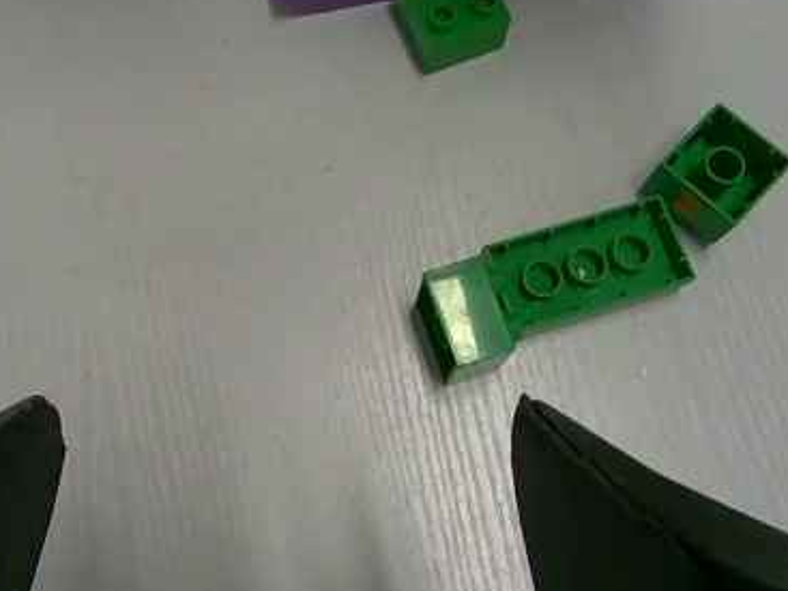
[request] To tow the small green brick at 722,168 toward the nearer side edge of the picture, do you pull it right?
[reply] yes
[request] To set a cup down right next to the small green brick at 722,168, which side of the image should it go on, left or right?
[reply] right
